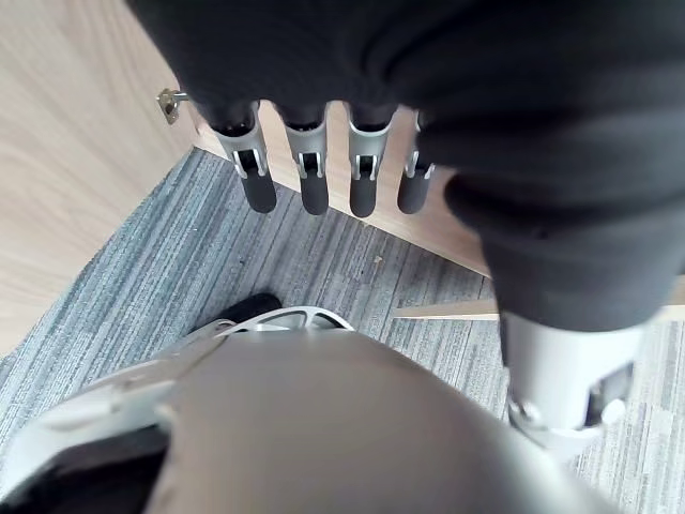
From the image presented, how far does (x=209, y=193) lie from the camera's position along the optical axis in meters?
0.601

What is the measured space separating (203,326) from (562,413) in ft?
1.943

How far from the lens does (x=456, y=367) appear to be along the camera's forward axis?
651 mm

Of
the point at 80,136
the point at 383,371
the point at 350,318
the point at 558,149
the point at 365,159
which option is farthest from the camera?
the point at 350,318

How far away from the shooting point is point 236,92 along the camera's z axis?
70 millimetres

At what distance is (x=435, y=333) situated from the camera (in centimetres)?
65.3

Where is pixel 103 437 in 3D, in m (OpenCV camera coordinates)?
(-0.063, 0.043, 0.081)

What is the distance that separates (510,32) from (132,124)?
49.1 centimetres

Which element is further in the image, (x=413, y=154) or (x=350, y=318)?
(x=350, y=318)

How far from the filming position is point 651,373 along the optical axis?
75.7 cm

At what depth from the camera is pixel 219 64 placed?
6.1 centimetres

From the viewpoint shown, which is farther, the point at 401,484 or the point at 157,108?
the point at 157,108

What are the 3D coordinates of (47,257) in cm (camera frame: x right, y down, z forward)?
(-38.5, -1.2, 40.5)

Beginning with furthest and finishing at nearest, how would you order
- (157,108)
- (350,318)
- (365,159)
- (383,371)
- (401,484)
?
(350,318), (157,108), (365,159), (383,371), (401,484)

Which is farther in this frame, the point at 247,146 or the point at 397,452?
the point at 247,146

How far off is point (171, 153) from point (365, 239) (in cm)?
36.5

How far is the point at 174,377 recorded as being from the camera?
108 mm

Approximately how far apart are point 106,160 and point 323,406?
463 mm

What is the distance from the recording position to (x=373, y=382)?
0.094 meters

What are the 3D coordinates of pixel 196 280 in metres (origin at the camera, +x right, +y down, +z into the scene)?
(-0.276, 0.023, 0.570)

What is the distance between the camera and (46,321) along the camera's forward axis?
50.8 cm

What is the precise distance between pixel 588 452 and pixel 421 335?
1.459ft

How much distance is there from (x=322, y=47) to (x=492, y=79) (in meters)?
0.029
